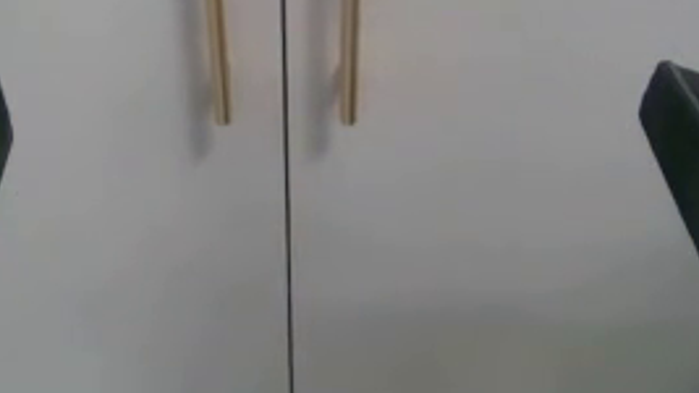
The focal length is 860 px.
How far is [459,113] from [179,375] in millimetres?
324

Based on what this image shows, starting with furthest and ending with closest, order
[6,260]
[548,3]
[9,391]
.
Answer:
[9,391], [6,260], [548,3]

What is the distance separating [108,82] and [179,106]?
0.046m

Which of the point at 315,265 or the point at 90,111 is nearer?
the point at 90,111

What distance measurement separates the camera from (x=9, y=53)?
1.626ft

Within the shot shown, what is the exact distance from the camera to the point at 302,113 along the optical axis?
1.765ft

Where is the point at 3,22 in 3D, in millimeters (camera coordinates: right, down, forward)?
(-204, -103, 482)

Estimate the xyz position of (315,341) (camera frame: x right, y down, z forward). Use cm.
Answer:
(-2.8, 11.2, 67.8)

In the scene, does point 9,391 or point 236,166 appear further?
point 9,391

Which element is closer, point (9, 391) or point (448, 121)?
point (448, 121)

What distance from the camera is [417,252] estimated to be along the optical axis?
0.622 metres

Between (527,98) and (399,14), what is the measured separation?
0.337ft

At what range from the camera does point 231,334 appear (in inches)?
26.31

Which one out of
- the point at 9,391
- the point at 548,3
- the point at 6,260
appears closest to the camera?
the point at 548,3

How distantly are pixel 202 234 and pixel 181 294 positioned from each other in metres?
0.064

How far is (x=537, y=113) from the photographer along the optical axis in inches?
21.64

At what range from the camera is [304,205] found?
587 millimetres

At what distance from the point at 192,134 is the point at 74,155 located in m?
0.081

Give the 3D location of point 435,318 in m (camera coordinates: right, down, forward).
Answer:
(0.064, 0.091, 0.669)

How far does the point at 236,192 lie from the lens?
0.577m

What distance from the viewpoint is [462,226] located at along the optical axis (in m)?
0.608

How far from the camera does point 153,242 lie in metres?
0.600

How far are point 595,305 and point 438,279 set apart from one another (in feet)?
0.404
